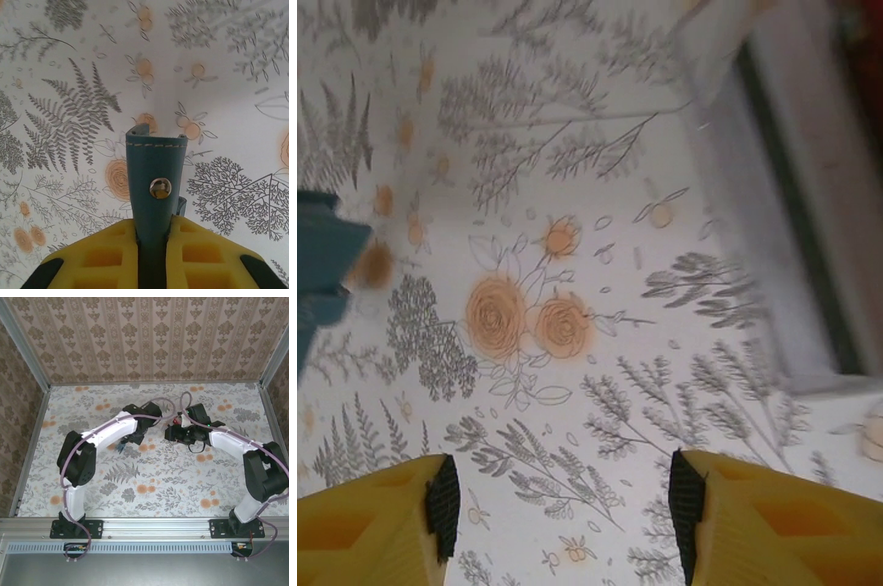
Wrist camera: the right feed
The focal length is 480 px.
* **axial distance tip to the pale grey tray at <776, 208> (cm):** 4.7
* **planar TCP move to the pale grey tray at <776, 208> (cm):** 5.4 to the right / 4.0 up
